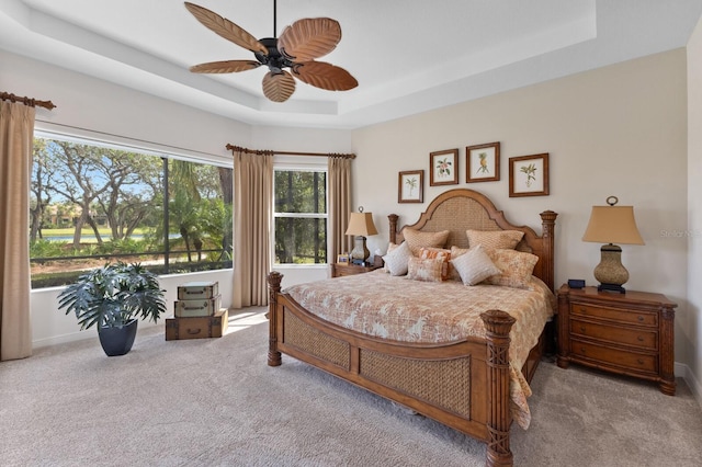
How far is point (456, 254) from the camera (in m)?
3.19
